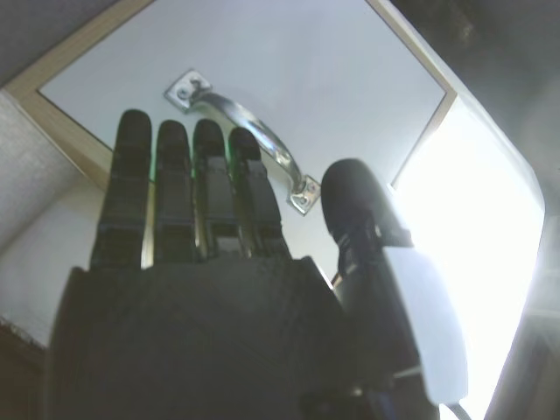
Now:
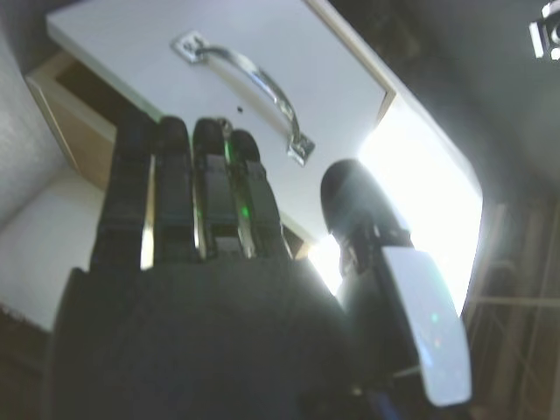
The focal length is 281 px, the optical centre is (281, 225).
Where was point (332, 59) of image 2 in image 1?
[381, 52]
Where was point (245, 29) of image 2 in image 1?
[273, 18]
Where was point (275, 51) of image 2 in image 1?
[309, 44]
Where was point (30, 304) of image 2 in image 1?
[37, 325]
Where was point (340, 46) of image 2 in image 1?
[391, 37]
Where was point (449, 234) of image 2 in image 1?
[504, 253]
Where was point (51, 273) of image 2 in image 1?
[59, 292]
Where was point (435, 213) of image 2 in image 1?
[489, 229]
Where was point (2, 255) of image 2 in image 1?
[11, 271]
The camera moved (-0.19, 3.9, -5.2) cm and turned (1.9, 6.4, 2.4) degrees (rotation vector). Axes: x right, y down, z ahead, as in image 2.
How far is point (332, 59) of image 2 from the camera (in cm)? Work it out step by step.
In image 1: (381, 52)
Lens distortion: small
Corrected for the turn = (381, 52) rotated by (-1.9, -6.4, -2.4) degrees = (339, 66)
Parallax in x = 339 - 332 = 7 px, too small to triangulate
Depth by eye ~ 33.5 cm
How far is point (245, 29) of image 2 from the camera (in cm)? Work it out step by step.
In image 1: (273, 18)
Lens distortion: too large to triangulate
Depth by eye ~ 28.8 cm
